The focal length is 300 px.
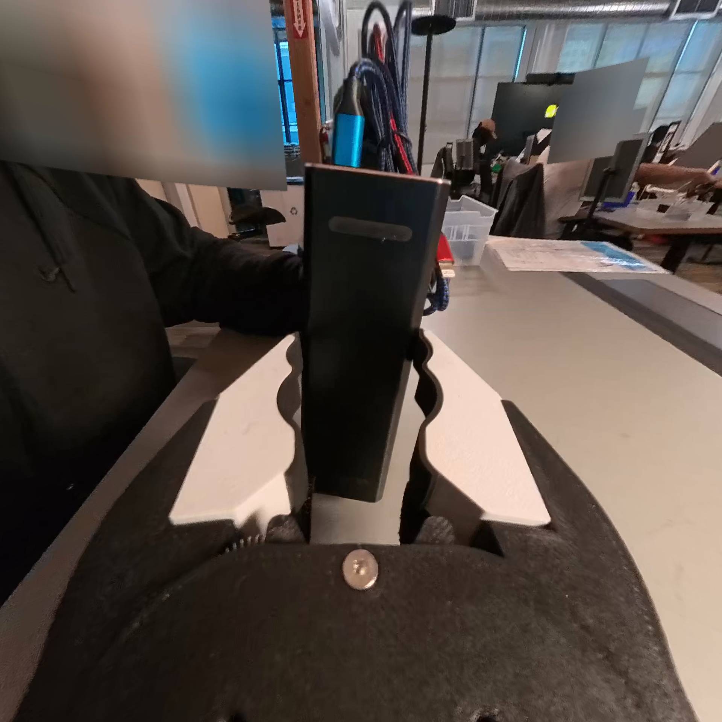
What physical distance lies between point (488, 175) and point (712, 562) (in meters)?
3.71

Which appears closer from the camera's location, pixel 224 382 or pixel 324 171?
pixel 324 171

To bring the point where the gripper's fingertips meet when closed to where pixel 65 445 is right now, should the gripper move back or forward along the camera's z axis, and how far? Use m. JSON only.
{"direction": "forward", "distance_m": 0.060}

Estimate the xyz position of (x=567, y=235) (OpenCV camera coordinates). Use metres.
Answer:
(1.393, -0.850, 2.046)

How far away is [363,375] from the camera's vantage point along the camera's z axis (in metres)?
0.14

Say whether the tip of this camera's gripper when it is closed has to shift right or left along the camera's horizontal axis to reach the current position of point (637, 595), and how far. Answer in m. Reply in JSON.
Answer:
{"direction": "right", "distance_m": 0.049}

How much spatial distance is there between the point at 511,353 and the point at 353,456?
0.27 metres

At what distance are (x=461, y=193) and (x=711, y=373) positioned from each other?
15.188ft

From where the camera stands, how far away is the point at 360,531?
7.59 inches

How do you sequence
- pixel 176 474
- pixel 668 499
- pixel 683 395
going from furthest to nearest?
pixel 683 395, pixel 668 499, pixel 176 474

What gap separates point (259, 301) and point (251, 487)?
33.4 cm

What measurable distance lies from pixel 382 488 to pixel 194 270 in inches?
14.27

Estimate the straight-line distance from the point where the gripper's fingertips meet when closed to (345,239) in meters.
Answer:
0.05

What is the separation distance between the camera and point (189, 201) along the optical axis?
3.02 m

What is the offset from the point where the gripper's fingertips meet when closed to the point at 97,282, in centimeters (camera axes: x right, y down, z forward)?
(-22.2, -5.3, 10.4)

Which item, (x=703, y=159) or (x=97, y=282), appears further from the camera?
(x=703, y=159)

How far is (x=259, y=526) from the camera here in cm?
6.7

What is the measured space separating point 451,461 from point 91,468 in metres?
0.28

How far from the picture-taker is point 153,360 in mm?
306

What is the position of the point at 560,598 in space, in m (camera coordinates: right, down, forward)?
(0.034, 0.040, 0.051)

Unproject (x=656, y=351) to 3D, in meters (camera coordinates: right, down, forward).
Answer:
(0.345, -0.011, 0.354)

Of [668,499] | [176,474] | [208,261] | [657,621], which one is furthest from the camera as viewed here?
[208,261]

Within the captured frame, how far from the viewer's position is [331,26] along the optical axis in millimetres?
4109

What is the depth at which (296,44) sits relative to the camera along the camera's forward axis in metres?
2.21

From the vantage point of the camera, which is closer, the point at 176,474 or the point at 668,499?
the point at 176,474

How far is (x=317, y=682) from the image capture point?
0.130 ft

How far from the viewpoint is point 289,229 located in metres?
3.79
